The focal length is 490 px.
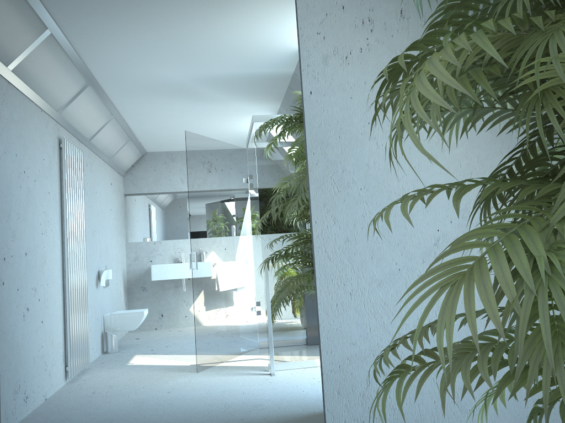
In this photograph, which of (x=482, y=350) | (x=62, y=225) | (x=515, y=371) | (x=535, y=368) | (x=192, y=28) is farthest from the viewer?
(x=192, y=28)

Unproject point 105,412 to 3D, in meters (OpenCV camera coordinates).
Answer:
(-0.60, 0.68, 1.67)

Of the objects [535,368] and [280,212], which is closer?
[535,368]

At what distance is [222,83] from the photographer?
182cm

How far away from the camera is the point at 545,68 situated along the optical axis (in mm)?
586

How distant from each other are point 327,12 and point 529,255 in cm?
154

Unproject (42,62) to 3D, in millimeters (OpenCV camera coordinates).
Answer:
(-858, -533, 1747)

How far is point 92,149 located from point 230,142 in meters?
0.49

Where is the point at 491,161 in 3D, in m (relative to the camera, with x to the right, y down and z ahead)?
(0.82, -0.20, 1.91)

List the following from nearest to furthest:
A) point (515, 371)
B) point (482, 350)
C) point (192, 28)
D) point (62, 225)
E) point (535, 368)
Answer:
point (535, 368), point (482, 350), point (515, 371), point (62, 225), point (192, 28)

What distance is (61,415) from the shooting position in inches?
64.9

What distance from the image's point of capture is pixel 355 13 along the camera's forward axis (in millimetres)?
1898

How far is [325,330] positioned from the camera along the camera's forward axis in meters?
1.77

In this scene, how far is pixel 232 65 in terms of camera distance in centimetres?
183

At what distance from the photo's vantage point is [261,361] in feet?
5.73

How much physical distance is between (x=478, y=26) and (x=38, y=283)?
1.55 meters

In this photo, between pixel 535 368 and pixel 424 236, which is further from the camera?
pixel 424 236

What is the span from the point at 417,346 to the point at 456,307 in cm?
134

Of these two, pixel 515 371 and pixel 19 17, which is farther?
pixel 19 17

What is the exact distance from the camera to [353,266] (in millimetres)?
1806

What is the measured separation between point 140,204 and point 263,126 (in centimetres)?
53

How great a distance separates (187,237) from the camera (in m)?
1.76

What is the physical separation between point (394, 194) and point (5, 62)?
1485 mm
